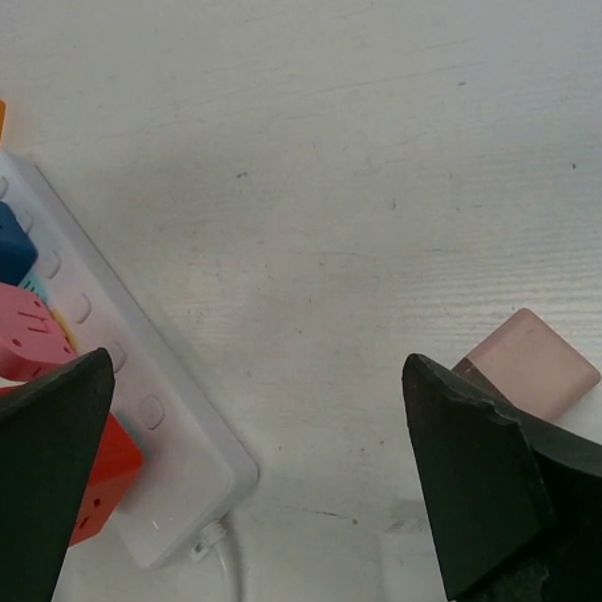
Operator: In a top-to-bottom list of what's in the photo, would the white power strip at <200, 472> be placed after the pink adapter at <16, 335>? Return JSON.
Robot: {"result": "yes"}
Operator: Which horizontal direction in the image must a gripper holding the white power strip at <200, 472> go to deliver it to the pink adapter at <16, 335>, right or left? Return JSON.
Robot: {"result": "left"}
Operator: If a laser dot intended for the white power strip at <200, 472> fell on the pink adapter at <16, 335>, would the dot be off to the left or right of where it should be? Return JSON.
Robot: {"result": "left"}
